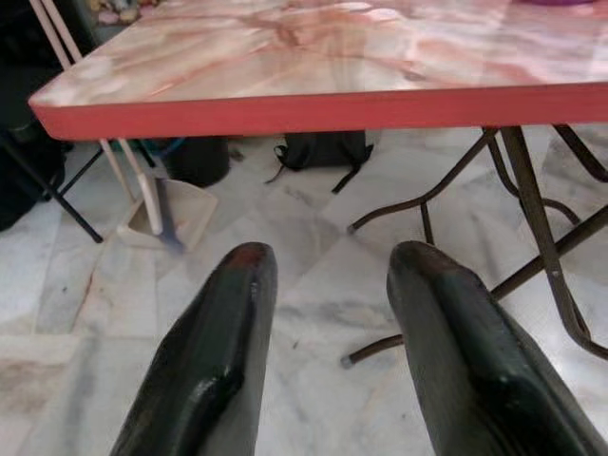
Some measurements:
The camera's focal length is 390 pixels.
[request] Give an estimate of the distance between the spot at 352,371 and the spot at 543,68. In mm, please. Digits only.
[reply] 778
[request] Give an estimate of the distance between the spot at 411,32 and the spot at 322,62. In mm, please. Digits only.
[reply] 65
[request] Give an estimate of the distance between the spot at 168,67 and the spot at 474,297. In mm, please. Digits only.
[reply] 218
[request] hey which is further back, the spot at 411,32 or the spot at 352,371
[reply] spot at 352,371
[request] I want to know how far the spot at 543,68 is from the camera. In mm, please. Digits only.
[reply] 177
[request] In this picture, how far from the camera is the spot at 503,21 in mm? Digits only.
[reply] 231
